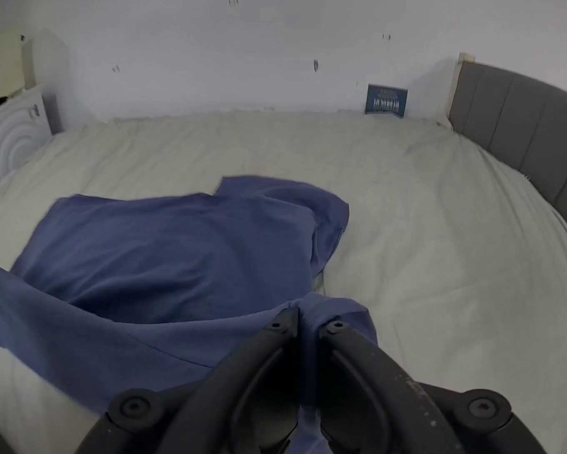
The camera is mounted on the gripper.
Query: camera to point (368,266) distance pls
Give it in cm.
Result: 28.3
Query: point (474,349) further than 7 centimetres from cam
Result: Yes.
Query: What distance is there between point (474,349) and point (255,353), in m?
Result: 0.261
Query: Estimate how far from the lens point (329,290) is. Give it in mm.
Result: 264
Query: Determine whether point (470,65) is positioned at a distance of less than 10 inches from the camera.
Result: No.
